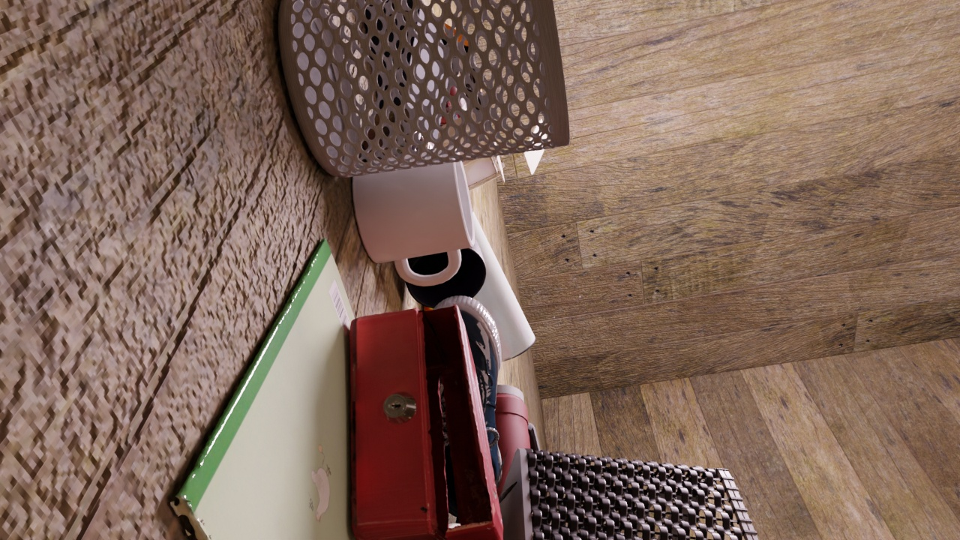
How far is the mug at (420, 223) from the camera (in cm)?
62.2
